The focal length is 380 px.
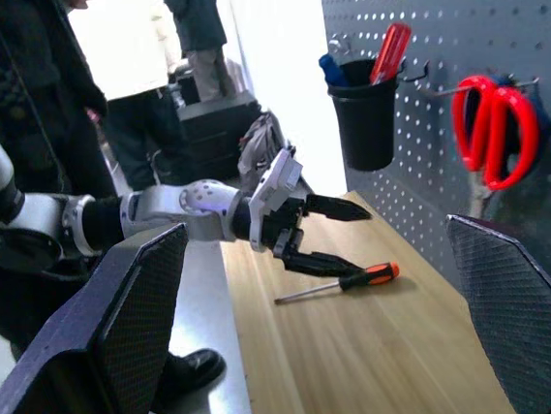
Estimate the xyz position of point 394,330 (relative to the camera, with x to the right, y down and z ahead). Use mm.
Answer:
(144, 149, 456)

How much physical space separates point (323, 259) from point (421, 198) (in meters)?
0.200

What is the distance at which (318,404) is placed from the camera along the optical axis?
0.393 m

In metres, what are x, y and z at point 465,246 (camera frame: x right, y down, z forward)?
(0.047, 0.010, 0.092)

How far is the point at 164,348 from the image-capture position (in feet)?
0.275

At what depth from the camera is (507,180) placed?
0.289 metres

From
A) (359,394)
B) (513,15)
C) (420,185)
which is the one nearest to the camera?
(513,15)

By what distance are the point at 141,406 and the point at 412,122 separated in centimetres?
46.2

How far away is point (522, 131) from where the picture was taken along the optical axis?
27.2cm

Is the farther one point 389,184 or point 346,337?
point 389,184

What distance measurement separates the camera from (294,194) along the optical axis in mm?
430

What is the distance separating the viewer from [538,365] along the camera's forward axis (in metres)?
0.067

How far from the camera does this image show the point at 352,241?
24.85 inches

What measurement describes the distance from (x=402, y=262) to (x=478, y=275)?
498 mm

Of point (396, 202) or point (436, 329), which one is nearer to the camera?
point (436, 329)

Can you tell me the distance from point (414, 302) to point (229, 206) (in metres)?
0.272

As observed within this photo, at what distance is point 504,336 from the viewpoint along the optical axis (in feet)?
0.254

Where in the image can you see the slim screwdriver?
(366, 276)
